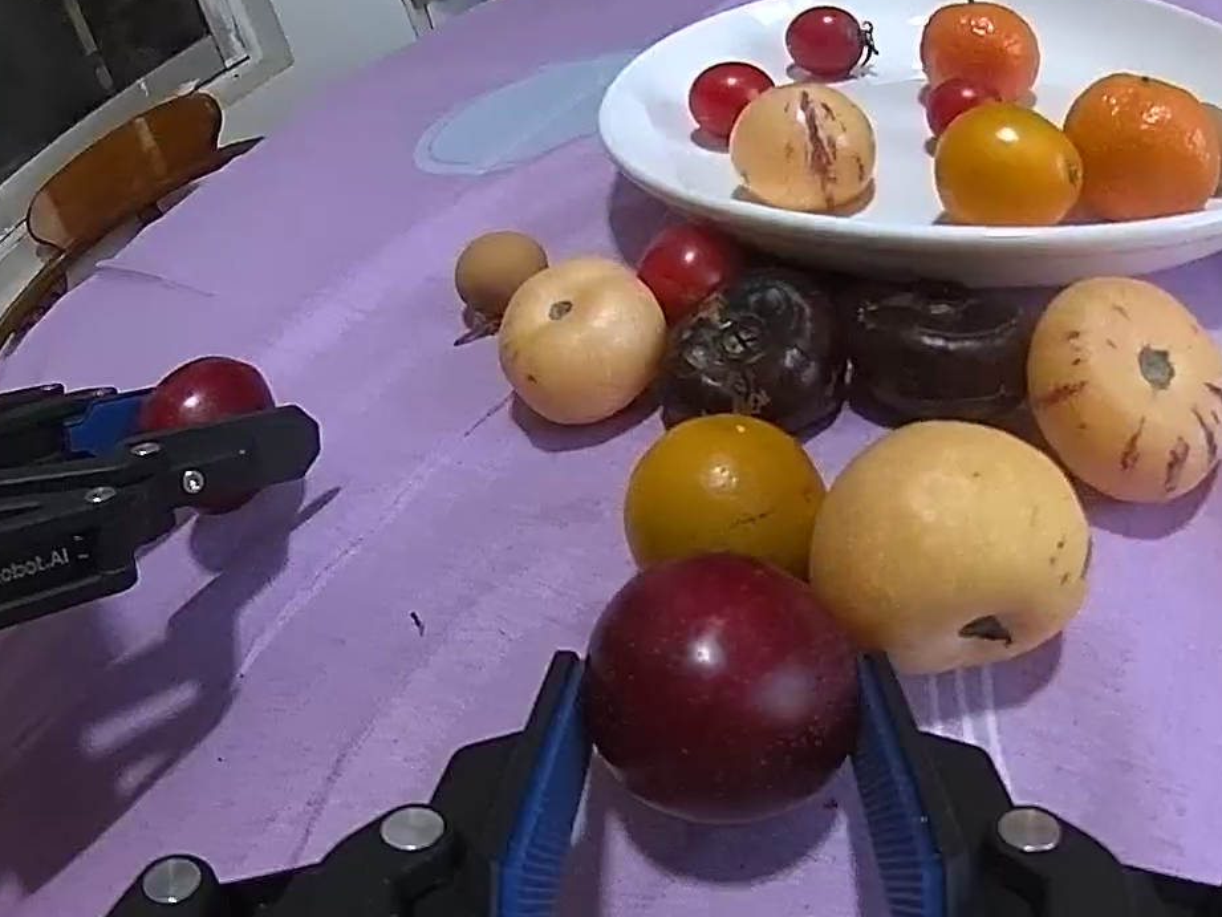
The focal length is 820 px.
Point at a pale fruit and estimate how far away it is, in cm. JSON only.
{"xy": [954, 538], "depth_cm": 11.7}
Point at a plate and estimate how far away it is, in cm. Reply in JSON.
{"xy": [1095, 28], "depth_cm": 29.8}
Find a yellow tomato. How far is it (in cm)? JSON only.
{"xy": [1006, 166], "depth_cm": 19.1}
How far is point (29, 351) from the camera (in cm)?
37.8
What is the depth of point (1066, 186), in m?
0.190
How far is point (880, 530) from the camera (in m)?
0.121
